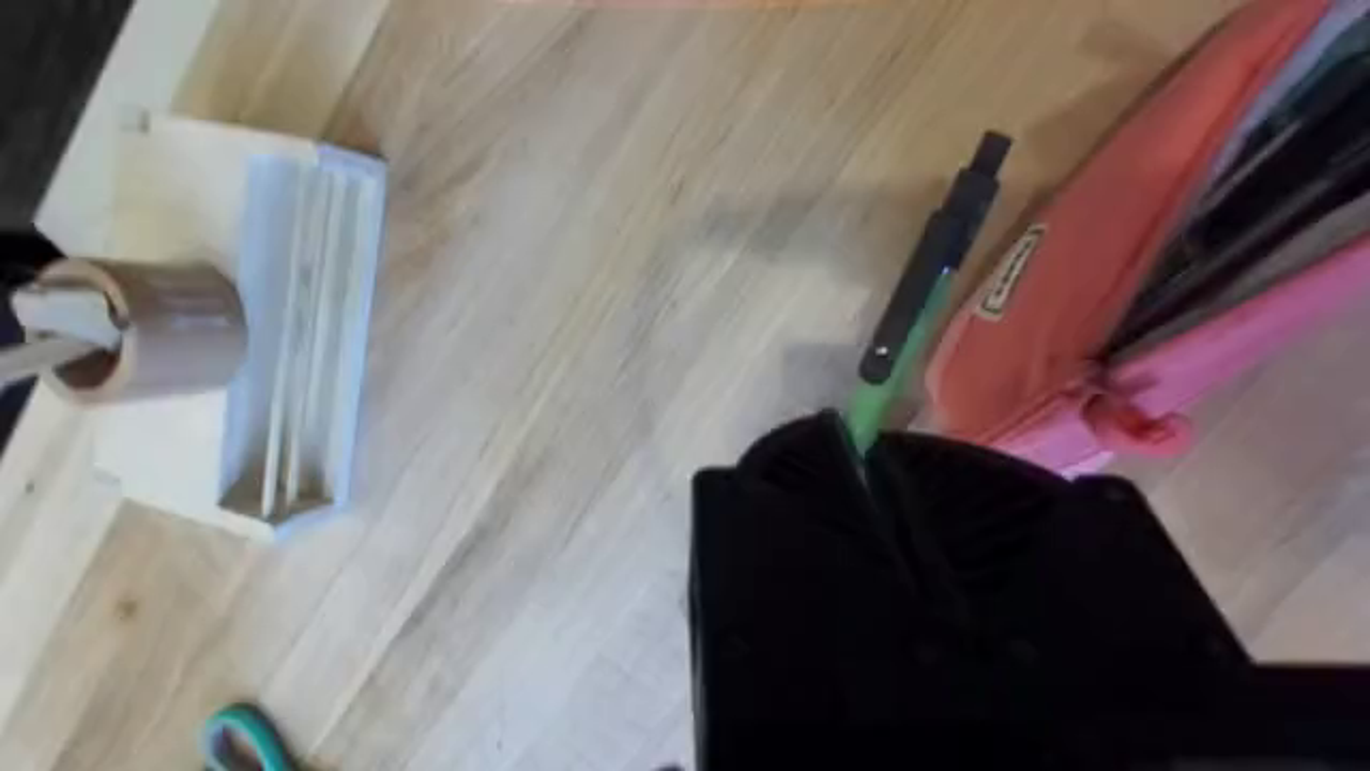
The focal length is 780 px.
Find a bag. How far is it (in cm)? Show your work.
Position in the image: (1191, 253)
Endpoints: (1093, 157), (1286, 342)
Size in the image = √((1286 − 1093)² + (342 − 157)²) = 267 px
Physical size ≈ 8.7 cm
Distance from the camera = focal length × physical size ÷ size in the image = 780 × 8.7 ÷ 267 = 25.4 cm
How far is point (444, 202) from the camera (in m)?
0.39
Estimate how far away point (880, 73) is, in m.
0.33
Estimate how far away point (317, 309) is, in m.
0.39
